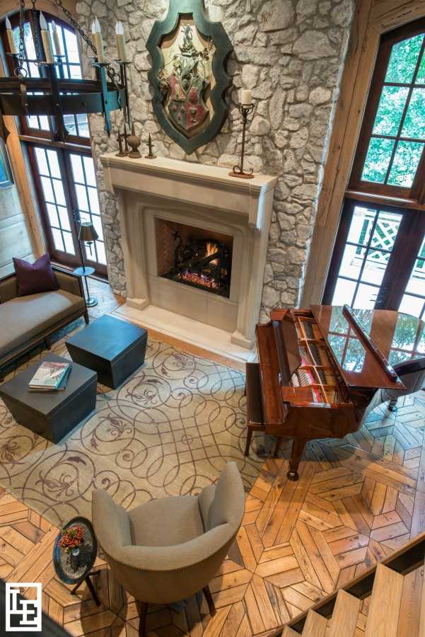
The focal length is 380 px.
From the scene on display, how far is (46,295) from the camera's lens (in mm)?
4281

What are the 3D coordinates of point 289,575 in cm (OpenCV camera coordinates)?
(49, 164, 240)

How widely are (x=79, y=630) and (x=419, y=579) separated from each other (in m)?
1.84

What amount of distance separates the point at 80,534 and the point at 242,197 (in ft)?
9.18

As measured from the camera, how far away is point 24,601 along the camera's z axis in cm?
204

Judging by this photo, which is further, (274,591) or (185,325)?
(185,325)

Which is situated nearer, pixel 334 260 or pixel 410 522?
pixel 410 522

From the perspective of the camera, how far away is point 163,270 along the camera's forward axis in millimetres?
4727

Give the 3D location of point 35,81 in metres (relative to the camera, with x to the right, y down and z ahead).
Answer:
(-0.89, -1.18, 1.88)

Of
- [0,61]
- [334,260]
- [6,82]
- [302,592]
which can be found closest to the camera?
[6,82]

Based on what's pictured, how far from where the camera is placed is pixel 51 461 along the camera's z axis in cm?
301

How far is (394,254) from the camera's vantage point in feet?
11.5

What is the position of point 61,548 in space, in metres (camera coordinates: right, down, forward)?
(-0.85, 1.30, 2.11)

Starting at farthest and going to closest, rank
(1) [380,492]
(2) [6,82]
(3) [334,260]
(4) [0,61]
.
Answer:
(4) [0,61]
(3) [334,260]
(1) [380,492]
(2) [6,82]

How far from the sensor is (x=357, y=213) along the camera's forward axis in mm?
3504

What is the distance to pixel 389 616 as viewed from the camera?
148cm

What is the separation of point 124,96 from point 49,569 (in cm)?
306

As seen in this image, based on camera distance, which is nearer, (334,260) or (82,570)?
(82,570)

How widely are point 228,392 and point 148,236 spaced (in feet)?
6.76

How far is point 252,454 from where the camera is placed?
312 centimetres

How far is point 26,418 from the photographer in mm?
3135

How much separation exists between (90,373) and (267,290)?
76.9 inches

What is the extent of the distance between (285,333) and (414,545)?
1.71 metres
